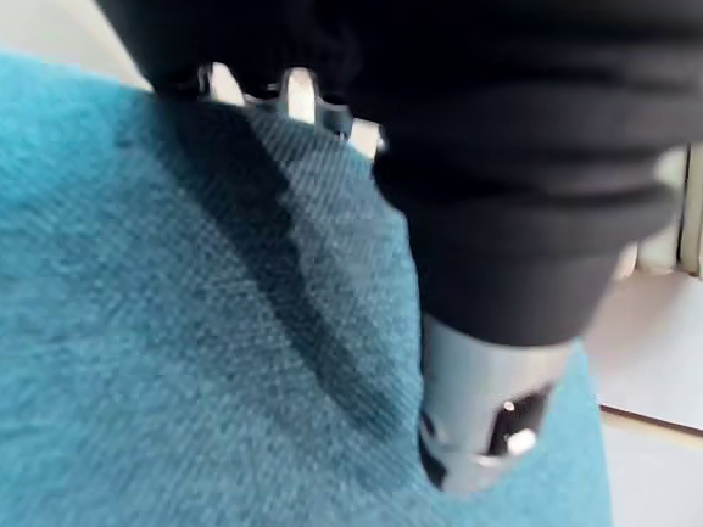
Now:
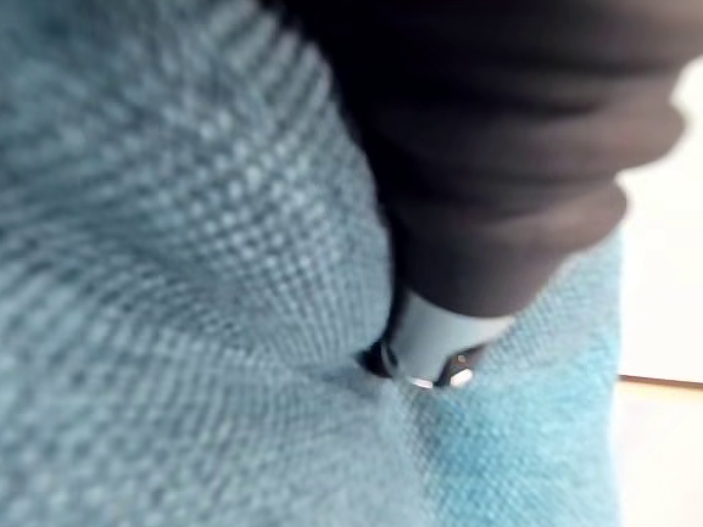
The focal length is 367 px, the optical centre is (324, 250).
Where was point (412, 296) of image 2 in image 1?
on the gripper
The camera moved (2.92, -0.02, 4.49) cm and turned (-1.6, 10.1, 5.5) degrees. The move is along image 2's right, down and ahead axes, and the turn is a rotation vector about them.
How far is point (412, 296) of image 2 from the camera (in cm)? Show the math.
Same point in image 1: it moves with the camera, so can't triangulate
Depth ≈ 8.1 cm
